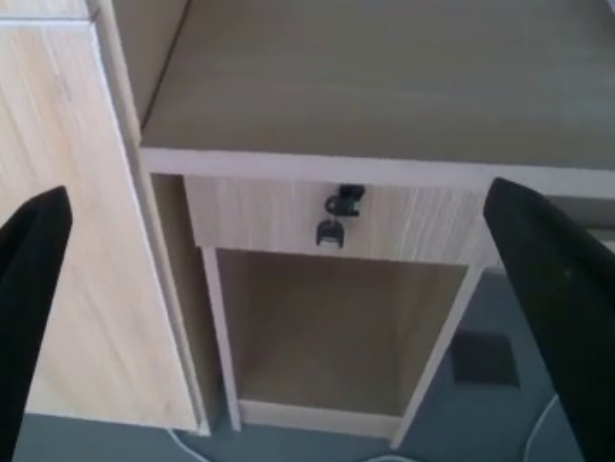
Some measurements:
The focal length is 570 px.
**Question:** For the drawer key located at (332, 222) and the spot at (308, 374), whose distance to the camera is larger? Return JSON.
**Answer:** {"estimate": "spot at (308, 374)"}

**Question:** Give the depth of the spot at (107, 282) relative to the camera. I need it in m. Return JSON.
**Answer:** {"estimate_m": 0.546}

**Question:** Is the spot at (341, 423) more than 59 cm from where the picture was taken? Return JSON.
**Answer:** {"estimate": true}

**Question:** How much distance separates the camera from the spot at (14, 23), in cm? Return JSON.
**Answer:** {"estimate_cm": 33.5}

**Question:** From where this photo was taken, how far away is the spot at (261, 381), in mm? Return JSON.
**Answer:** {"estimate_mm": 865}

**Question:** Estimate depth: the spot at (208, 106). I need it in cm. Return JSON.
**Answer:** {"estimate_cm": 45.0}

